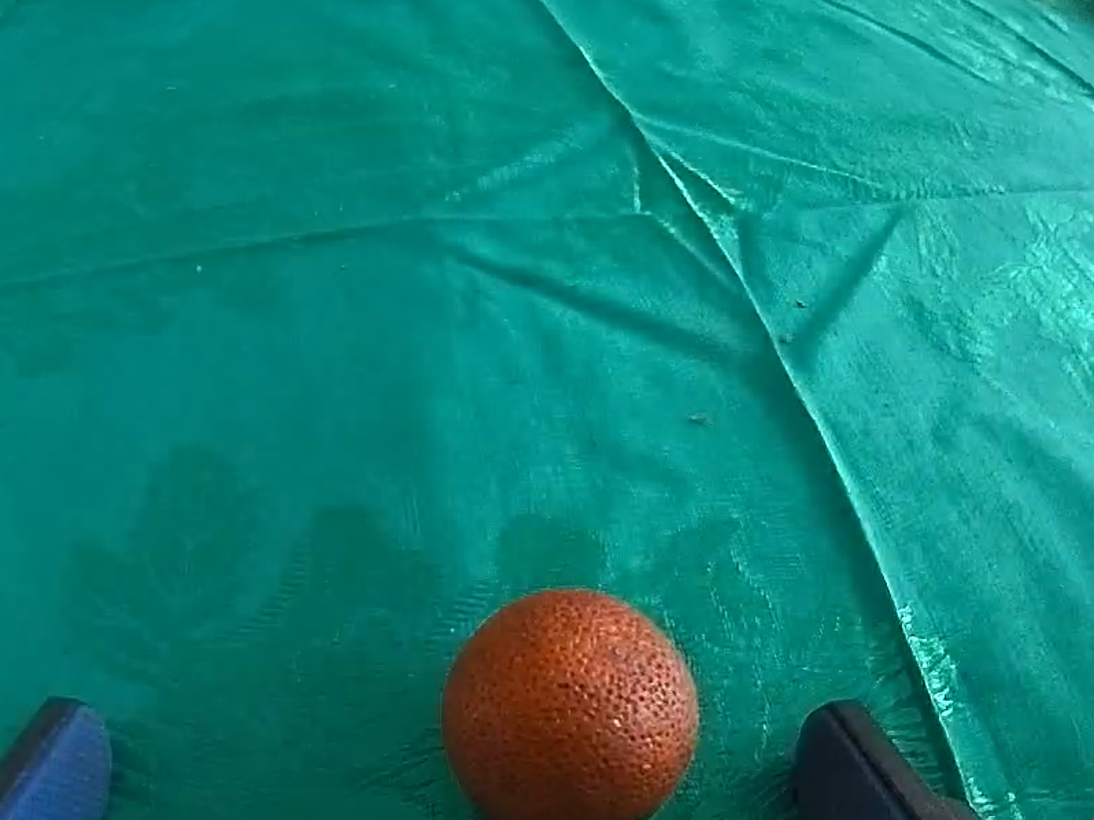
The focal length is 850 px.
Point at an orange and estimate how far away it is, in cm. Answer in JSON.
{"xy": [565, 705], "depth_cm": 8.8}
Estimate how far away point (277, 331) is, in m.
0.161
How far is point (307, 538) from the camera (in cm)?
13.3
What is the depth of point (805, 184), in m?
0.192
